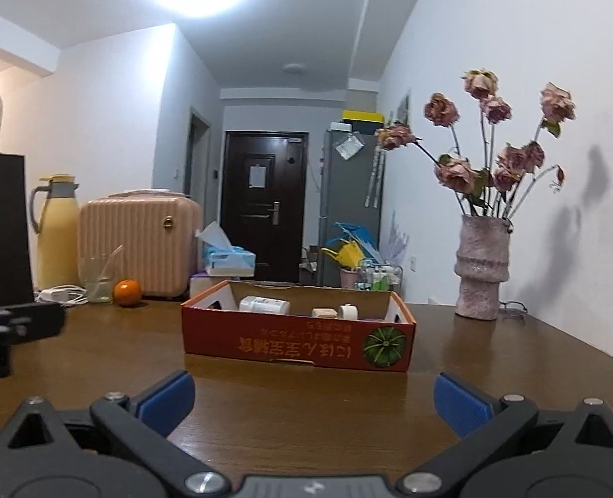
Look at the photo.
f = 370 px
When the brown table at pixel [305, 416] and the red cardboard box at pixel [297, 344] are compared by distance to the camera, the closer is the brown table.
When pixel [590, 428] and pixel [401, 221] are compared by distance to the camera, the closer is pixel [590, 428].
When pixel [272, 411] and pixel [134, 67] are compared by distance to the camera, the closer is pixel [272, 411].
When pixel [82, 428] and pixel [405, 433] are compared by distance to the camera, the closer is pixel [82, 428].
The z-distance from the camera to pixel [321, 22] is 110.5 inches.
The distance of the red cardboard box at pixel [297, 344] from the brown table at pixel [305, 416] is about 5.3 inches.
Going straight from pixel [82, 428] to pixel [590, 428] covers 5.0 inches.
